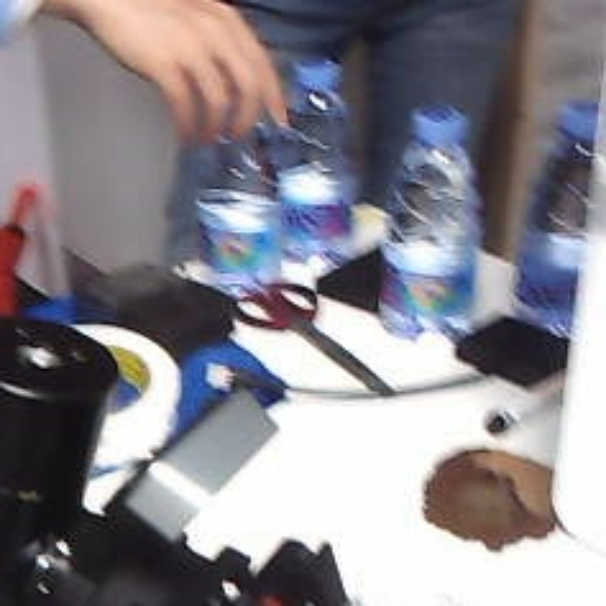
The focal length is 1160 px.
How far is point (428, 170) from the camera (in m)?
0.790
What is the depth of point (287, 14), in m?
1.187
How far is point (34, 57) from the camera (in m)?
2.148
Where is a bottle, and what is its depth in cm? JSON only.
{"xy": [433, 218], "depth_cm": 79.8}
